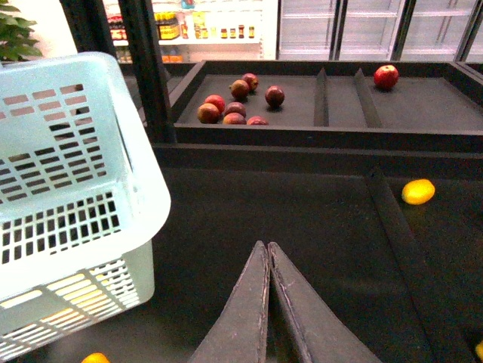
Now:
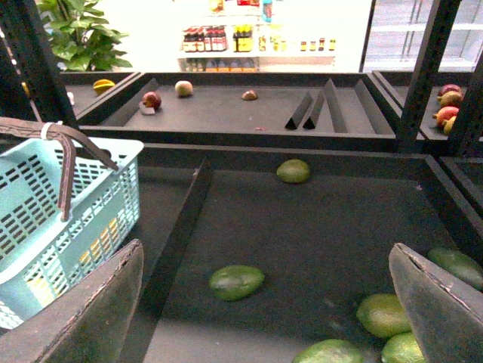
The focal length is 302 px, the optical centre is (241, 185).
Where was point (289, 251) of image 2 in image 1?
hidden
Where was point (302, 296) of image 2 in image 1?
hidden
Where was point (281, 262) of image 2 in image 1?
hidden
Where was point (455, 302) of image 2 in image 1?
on the gripper
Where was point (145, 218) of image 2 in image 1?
hidden
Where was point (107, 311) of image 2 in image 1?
on the gripper
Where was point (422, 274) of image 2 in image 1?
on the gripper
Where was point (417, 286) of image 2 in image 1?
on the gripper
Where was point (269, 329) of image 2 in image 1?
out of view
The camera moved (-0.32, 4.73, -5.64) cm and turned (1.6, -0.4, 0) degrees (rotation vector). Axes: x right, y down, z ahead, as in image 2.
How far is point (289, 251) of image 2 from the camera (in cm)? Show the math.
Same point in image 1: hidden, so can't triangulate
Estimated depth ≈ 64.1 cm
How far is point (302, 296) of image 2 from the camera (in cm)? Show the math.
Same point in image 1: hidden, so can't triangulate
Estimated depth ≈ 54.1 cm
